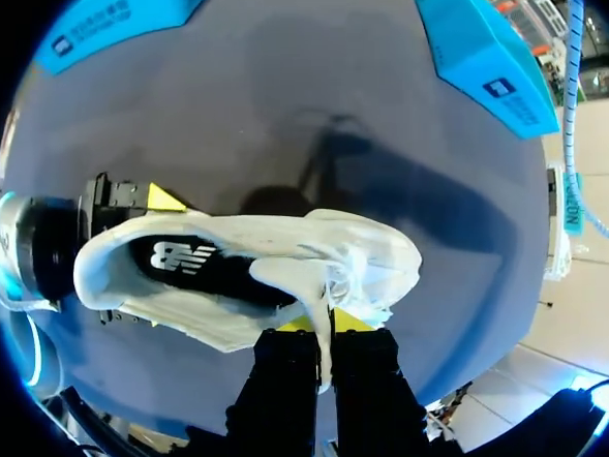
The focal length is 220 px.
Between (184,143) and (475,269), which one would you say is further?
(475,269)

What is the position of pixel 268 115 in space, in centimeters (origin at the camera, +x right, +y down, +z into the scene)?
(-4.0, -11.8, 20.5)

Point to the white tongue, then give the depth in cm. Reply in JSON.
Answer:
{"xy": [315, 290], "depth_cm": 11.5}

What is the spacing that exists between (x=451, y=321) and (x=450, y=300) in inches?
1.74

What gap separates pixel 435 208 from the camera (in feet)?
0.835

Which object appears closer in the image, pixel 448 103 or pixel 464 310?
pixel 448 103

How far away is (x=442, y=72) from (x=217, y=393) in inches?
23.07

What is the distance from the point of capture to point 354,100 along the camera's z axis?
0.222 meters

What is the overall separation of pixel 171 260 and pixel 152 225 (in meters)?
0.048

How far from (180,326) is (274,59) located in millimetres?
281

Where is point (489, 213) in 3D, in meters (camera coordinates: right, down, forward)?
(0.329, -0.028, 0.286)

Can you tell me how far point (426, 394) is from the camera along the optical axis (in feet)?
0.927

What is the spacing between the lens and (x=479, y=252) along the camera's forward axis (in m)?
0.283

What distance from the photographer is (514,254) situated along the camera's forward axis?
0.320 m

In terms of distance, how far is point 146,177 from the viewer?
0.182 metres

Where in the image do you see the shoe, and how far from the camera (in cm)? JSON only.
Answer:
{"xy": [190, 269], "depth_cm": 16.4}

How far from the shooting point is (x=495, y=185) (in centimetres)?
28.8

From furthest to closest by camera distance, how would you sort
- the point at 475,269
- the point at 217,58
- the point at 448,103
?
the point at 475,269
the point at 448,103
the point at 217,58

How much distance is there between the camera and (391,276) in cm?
17.4
